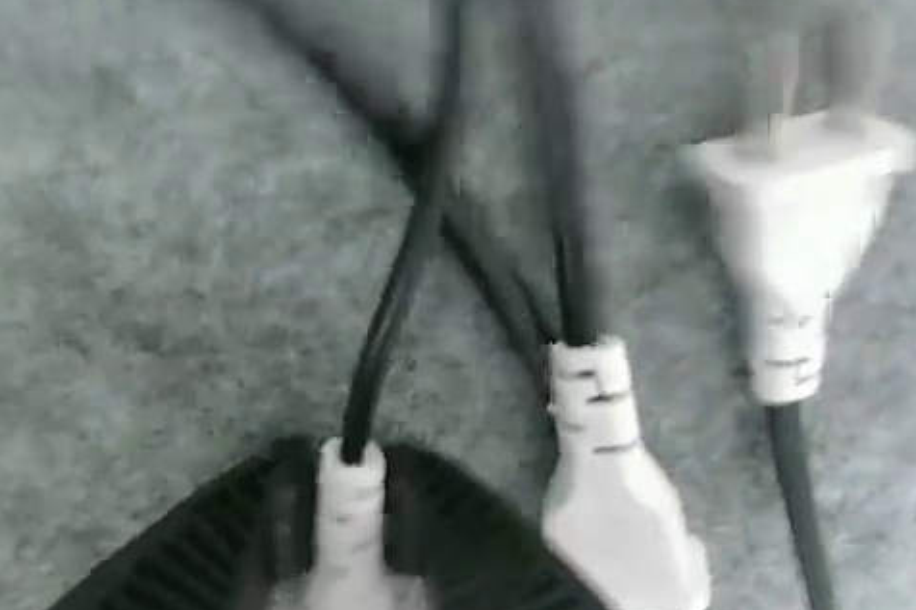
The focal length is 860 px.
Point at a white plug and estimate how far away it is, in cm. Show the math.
Position in the image: (612, 512)
Endpoints: (544, 513), (658, 467)
Apparent span = sqrt((658 - 544)^2 + (513 - 467)^2) = 123 px
Real span: about 1.7 cm
Depth = focal length * real span / apparent span = 860 * 1.7 / 123 = 11.9 cm
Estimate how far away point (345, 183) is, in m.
0.105
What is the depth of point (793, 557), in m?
0.144
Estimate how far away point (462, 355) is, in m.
0.117
